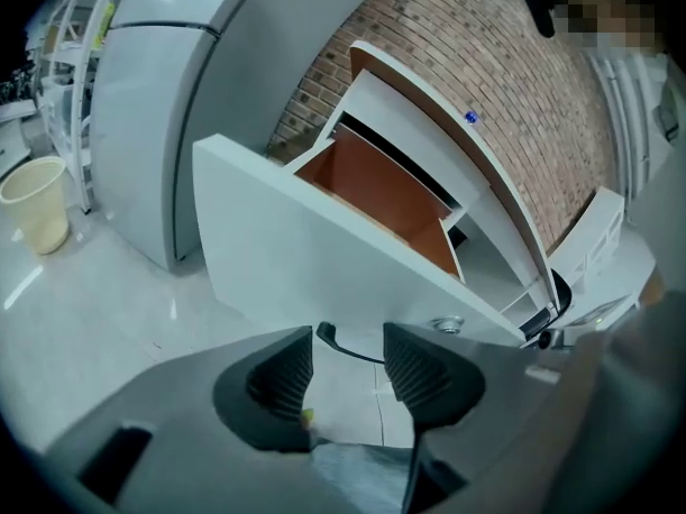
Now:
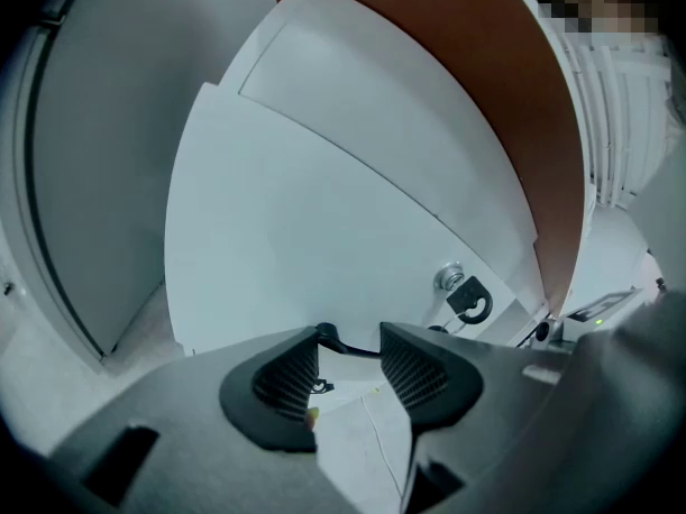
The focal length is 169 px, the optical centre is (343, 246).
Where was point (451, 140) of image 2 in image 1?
[411, 126]
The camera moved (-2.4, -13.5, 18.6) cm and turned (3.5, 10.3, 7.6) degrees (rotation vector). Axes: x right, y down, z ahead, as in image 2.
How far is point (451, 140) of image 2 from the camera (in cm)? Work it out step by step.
Same point in image 1: (411, 126)
Lens distortion: too large to triangulate
Depth by eye ≈ 8.3 cm
